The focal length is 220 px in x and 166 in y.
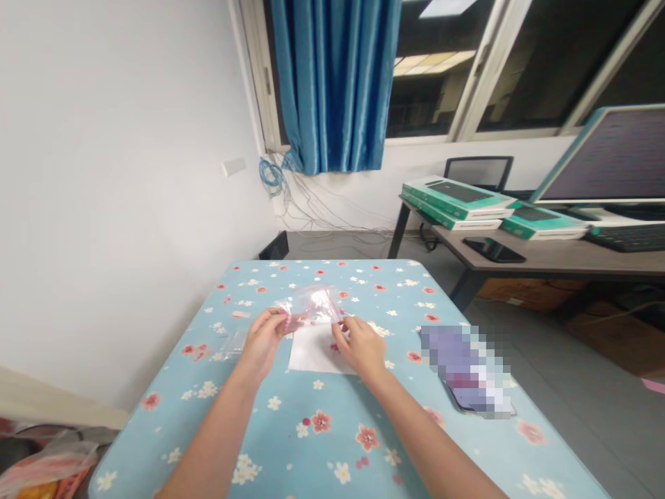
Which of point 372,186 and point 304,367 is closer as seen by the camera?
point 304,367

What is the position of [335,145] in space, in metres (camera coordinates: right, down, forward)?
(0.012, -1.042, 1.700)

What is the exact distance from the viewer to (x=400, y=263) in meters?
0.71

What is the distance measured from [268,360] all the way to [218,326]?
0.719 feet

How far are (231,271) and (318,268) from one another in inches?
10.72

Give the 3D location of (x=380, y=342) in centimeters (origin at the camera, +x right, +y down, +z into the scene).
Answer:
(7.7, 20.6, 38.3)

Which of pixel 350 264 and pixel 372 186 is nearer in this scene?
pixel 350 264

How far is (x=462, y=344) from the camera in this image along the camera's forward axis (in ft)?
1.45

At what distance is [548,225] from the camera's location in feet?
2.50

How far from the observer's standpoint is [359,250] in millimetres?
2075

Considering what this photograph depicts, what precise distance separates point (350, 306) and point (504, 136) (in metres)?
2.46

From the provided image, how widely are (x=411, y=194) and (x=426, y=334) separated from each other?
88.9 centimetres

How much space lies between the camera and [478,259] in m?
0.63

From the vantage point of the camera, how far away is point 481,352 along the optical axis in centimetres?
43.4

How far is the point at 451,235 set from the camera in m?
0.78

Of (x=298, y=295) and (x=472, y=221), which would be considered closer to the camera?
(x=298, y=295)

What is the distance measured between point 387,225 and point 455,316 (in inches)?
76.68

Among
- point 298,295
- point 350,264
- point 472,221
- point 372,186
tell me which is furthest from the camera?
point 372,186

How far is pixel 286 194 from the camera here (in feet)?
6.65

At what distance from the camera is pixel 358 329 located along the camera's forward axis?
384 millimetres

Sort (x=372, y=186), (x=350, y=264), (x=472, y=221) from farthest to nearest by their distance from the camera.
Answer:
(x=372, y=186) > (x=472, y=221) > (x=350, y=264)

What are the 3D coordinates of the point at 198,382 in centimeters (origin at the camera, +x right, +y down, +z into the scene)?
(-22.8, 30.4, 34.5)

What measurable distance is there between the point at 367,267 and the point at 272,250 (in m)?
0.92
